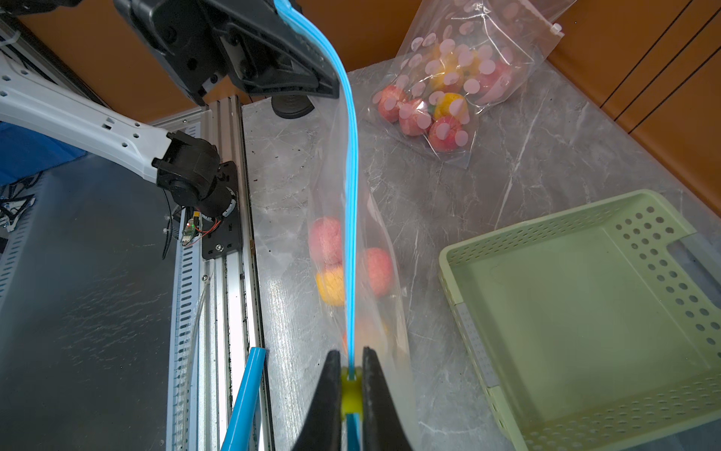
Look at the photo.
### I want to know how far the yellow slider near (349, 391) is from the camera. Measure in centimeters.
8.1

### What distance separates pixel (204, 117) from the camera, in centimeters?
62.3

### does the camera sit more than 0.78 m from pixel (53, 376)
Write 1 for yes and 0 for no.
0

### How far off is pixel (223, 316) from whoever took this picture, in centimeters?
40.2

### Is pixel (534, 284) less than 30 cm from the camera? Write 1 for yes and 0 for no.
0

